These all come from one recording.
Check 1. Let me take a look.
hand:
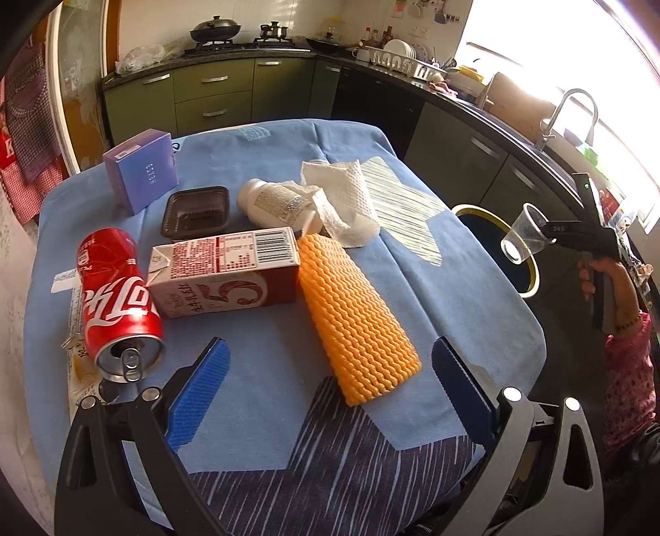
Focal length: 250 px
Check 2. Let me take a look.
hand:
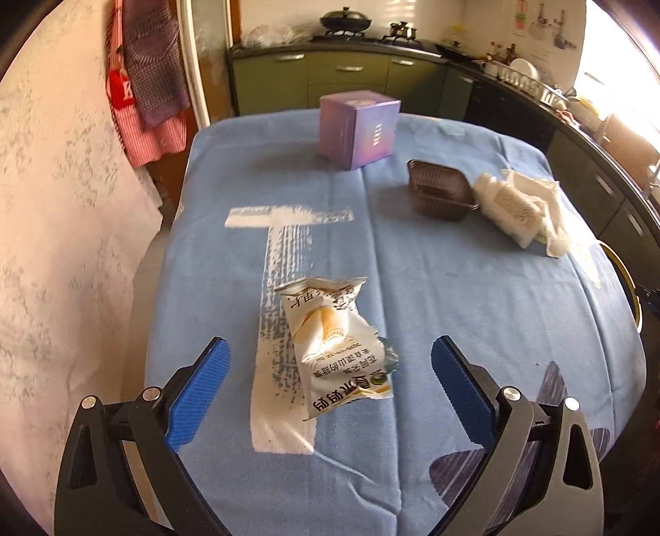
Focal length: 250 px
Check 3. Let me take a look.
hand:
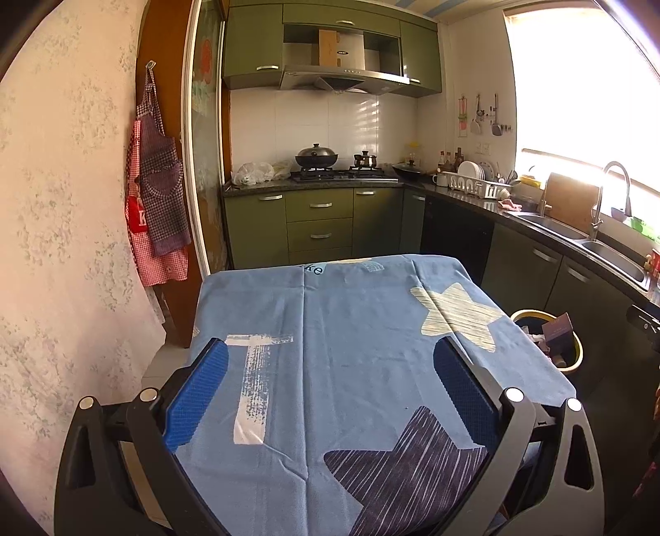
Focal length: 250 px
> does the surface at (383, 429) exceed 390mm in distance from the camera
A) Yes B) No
B
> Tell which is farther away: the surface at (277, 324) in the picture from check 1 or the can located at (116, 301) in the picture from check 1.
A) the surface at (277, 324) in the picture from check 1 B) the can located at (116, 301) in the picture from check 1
A
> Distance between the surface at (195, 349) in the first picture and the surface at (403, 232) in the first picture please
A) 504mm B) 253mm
B
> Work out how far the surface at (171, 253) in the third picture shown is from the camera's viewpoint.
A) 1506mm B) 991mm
B
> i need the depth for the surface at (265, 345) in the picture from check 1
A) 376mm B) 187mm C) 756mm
B
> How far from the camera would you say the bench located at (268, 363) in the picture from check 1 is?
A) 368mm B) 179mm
B
